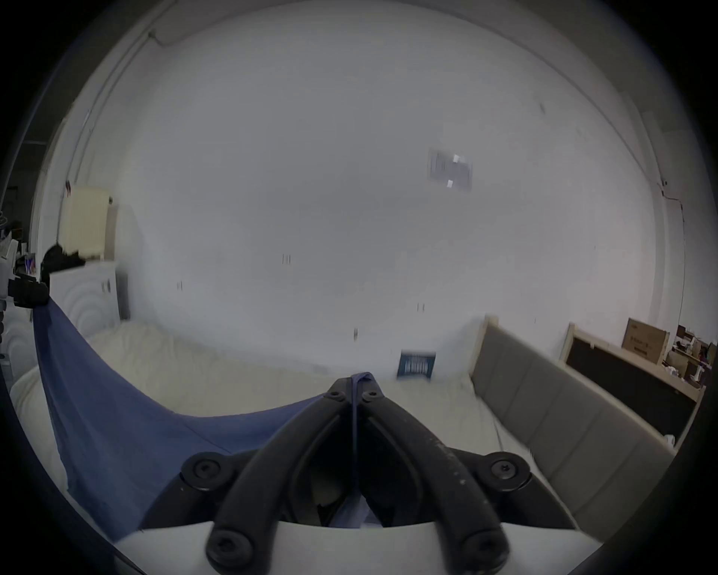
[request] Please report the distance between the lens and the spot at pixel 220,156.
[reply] 79.3 cm
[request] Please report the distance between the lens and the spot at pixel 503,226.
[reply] 87.0 cm
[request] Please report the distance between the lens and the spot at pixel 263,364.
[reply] 87.3 cm
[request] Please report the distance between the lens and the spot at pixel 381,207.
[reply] 85.7 cm
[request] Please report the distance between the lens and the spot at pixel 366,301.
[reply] 91.7 cm
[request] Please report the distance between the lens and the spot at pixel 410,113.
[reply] 77.5 cm
